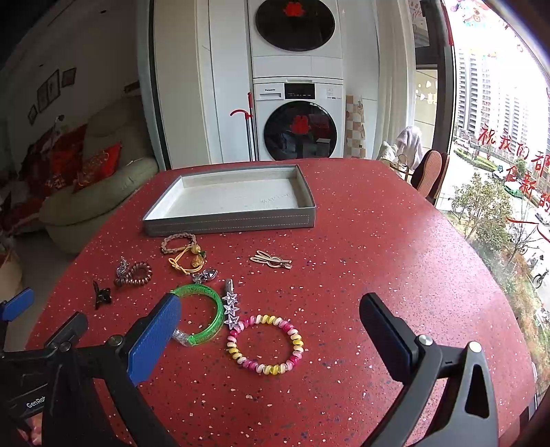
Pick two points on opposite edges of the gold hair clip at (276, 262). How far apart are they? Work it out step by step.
True span ~ 5.3 cm
Edges: (254, 255), (291, 267)
Span in pixels = sqrt((291 - 254)**2 + (267 - 255)**2) = 39 px
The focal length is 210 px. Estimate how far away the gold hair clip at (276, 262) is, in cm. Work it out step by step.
Distance = focal length * true span / span in pixels = 210 * 5.3 / 39 = 28.5 cm
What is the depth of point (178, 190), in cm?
47.7
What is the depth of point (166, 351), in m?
0.177
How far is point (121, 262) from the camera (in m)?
0.273
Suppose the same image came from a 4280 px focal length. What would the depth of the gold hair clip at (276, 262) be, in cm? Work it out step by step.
Distance = focal length * true span / span in pixels = 4280 * 5.3 / 39 = 581.6 cm
